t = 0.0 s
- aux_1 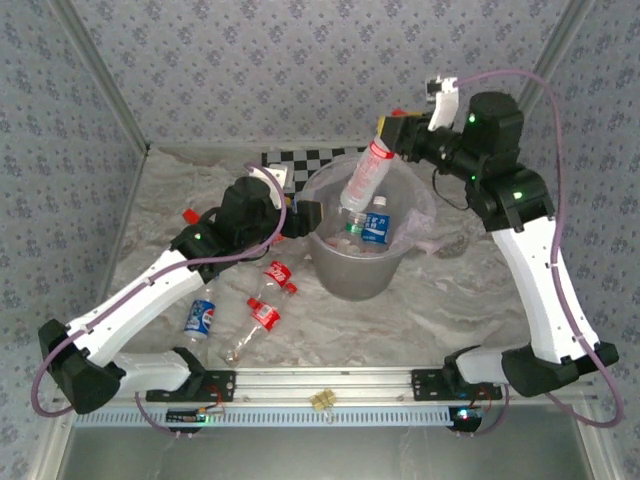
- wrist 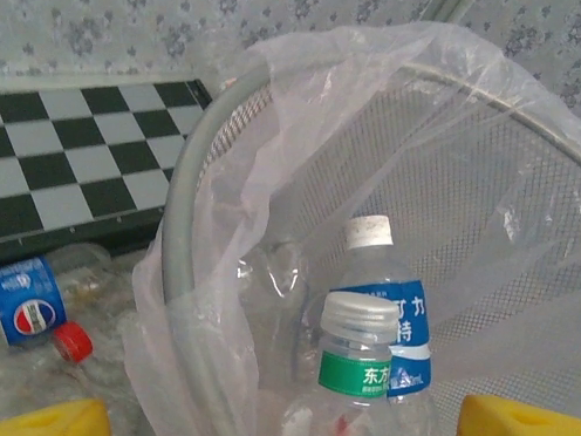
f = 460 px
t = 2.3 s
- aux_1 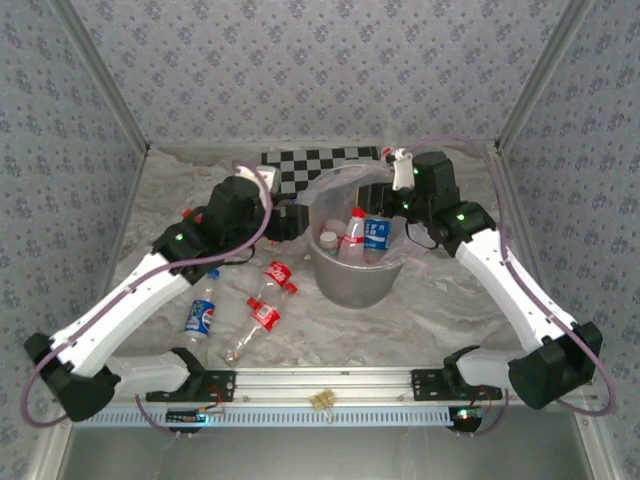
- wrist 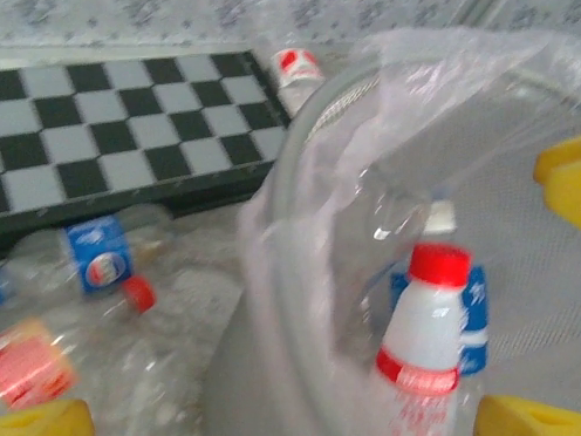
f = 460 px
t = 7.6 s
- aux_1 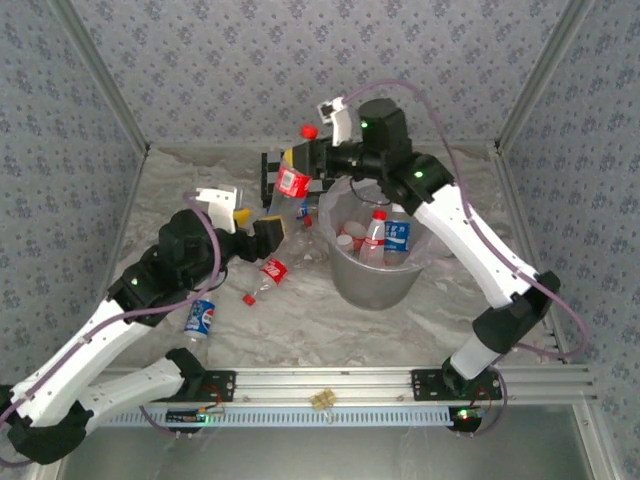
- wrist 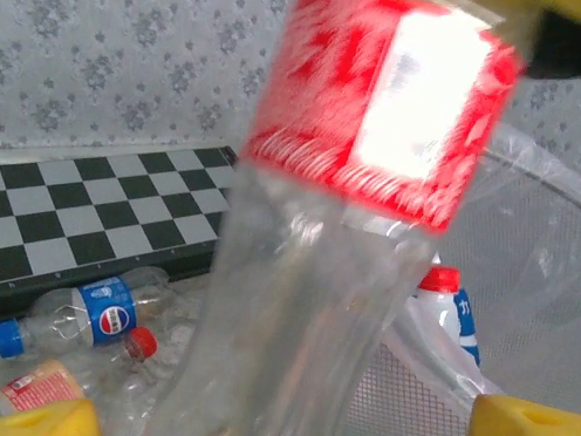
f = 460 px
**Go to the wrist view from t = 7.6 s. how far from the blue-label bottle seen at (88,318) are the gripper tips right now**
About 13.9 inches

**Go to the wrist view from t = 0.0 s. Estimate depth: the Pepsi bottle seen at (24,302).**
About 12.5 inches

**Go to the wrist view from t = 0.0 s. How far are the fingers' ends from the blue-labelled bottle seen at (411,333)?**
About 8.0 inches

